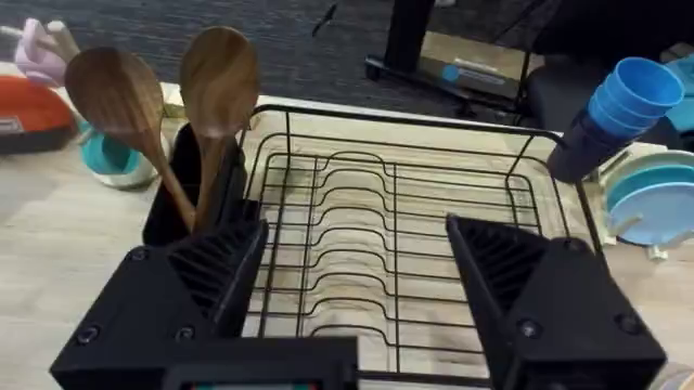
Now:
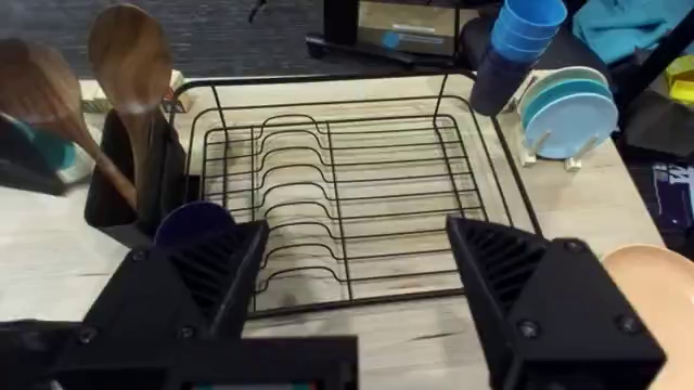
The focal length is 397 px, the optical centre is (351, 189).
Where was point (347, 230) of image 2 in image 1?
[402, 287]
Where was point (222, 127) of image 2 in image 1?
[286, 152]
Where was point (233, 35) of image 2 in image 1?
[294, 45]
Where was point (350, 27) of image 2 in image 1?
[412, 55]
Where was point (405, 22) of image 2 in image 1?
[467, 57]
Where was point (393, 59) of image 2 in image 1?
[450, 93]
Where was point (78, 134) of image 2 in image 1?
[152, 150]
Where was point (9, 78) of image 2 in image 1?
[97, 86]
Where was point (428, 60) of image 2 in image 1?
[488, 99]
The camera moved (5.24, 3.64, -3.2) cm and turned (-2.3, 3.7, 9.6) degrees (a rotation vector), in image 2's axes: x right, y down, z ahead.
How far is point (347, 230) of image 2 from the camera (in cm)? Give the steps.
In image 1: (402, 287)
Lens distortion: small
With the camera's turn undone = (402, 287) rotated by (2.3, -3.7, -9.6) degrees = (390, 262)
Parallax in x = 390 − 347 = 43 px
Pixels from centre = 390 − 351 = 39 px
Depth = (focal length × move right − pixels from centre × move ahead) ÷ parallax = (397 × 5.24 − 39 × (-3.2)) ÷ 43 = (2080.28 − (-124.8)) ÷ 43 = 2205.08 ÷ 43 = 51.3 cm
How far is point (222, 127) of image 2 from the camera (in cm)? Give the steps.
In image 1: (286, 152)
Lens distortion: small
With the camera's turn undone = (286, 152) rotated by (2.3, -3.7, -9.6) degrees = (252, 149)
Parallax in x = 252 − 222 = 30 px
Pixels from centre = 252 − 351 = -99 px
Depth = (focal length × move right − pixels from centre × move ahead) ÷ parallax = (397 × 5.24 − (-99) × (-3.2)) ÷ 30 = (2080.28 − 316.8) ÷ 30 = 1763.48 ÷ 30 = 58.8 cm
